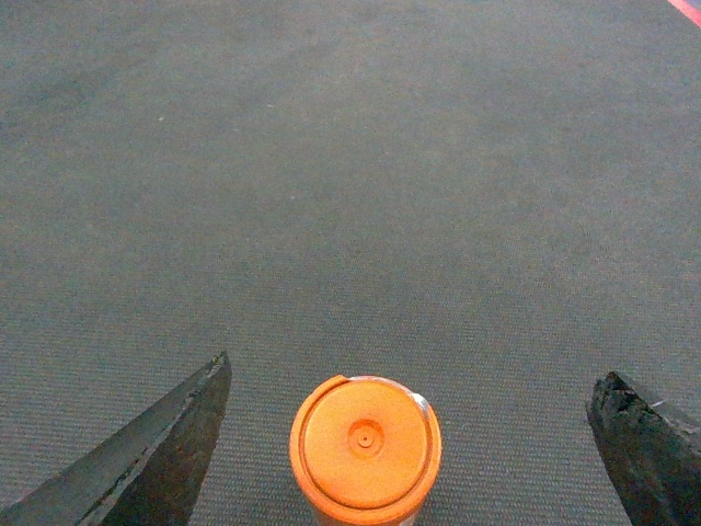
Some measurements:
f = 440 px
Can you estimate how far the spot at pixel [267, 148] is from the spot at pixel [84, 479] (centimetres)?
Close to 35.1 cm.

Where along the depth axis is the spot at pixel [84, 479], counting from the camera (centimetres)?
6.5 cm from the camera.

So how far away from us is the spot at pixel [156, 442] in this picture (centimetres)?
The camera is 7.3 cm from the spot at pixel [156, 442].

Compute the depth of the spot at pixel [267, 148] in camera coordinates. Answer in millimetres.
Roughly 385 mm.

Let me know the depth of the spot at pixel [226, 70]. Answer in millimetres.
Around 496 mm.

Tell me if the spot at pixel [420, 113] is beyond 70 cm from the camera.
No

